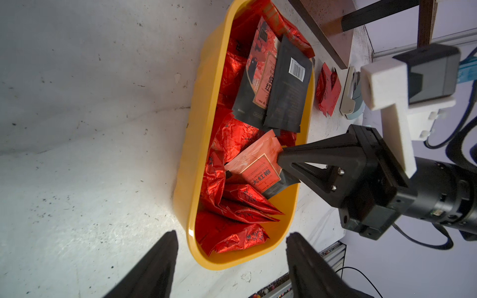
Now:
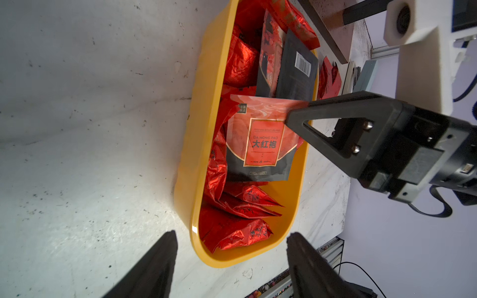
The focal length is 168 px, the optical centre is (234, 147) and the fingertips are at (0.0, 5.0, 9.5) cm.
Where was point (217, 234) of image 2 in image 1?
[213, 238]
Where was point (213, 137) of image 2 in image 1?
[210, 143]
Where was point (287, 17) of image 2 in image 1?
[281, 30]
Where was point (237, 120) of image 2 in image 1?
[232, 127]
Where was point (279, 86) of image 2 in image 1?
[272, 92]
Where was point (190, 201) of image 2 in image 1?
[188, 205]
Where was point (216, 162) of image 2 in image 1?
[214, 167]
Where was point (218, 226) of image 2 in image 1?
[215, 230]
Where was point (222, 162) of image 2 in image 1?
[220, 168]
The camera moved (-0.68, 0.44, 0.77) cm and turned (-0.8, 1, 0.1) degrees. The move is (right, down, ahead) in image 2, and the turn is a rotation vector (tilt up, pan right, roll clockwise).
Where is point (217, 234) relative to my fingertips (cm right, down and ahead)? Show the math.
In image 1: (213, 238)
Lens distortion: small
Corrected for the turn = (213, 238) rotated by (0.8, -1, -0.1) degrees = (210, 235)
Disparity in x = 210 - 217 = -7 px, too small to triangulate
Depth: about 15.3 cm
Right of the camera: about -1.6 cm
Down from the camera: about 7.5 cm
Offset = (right, down, depth) - fingertips = (-1.6, 7.5, 15.3) - (0.0, 5.0, 9.5) = (-1.6, 2.5, 5.8) cm
Would closing now pinch that exact spot? no
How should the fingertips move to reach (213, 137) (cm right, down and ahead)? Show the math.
In image 1: (210, 143)
Lens distortion: small
Corrected for the turn = (210, 143) rotated by (0.8, -1, -0.1) degrees = (207, 141)
Disparity in x = 207 - 213 = -6 px, too small to triangulate
Depth: about 13.1 cm
Right of the camera = (x - centre x) * depth / focal length = (213 - 234) * 13.1 / 168 = -1.6 cm
Down from the camera = (y - centre y) * depth / focal length = (137 - 147) * 13.1 / 168 = -0.8 cm
Offset = (right, down, depth) - fingertips = (-1.6, -0.8, 13.1) - (0.0, 5.0, 9.5) = (-1.6, -5.8, 3.6) cm
Would closing now pinch that exact spot? no
